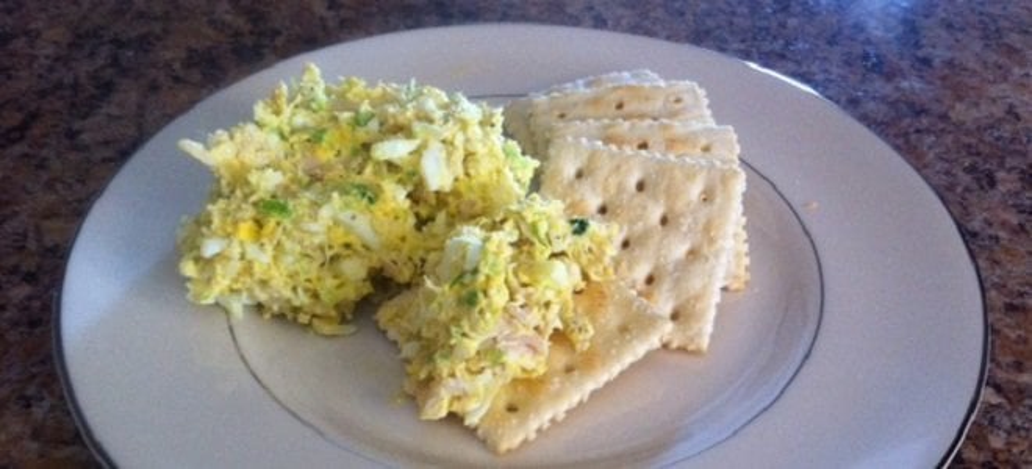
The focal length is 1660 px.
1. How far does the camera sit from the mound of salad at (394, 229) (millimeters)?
418
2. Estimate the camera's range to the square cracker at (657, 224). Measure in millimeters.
433
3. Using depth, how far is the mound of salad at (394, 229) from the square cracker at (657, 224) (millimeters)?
69
